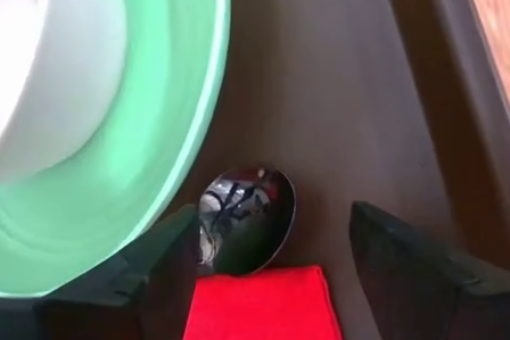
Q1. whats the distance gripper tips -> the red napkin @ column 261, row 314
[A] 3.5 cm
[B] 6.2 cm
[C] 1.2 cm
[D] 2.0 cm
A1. [B] 6.2 cm

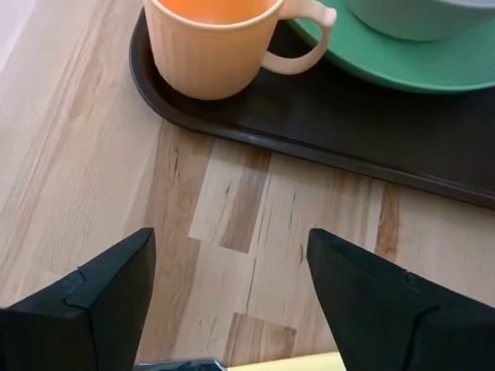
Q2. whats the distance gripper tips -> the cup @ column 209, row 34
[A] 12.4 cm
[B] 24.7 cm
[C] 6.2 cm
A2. [A] 12.4 cm

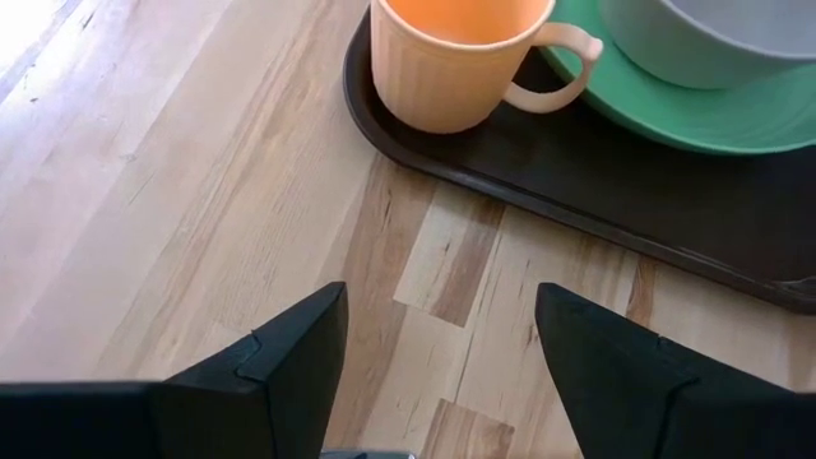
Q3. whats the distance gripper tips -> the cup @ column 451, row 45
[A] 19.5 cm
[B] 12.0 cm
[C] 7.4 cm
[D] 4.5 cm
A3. [B] 12.0 cm

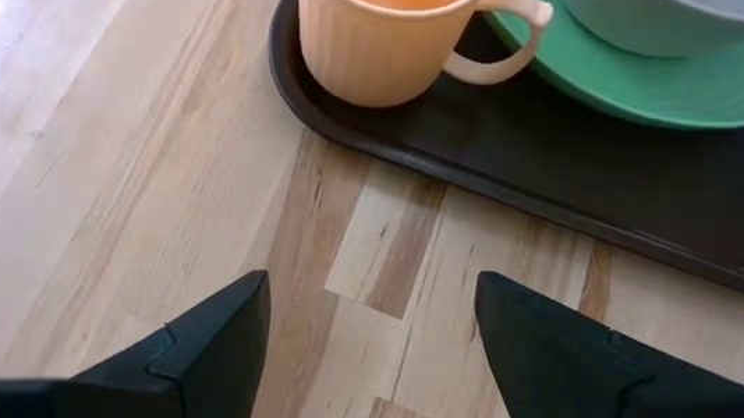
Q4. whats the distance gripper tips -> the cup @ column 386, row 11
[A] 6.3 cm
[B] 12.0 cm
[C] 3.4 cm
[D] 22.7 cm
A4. [B] 12.0 cm

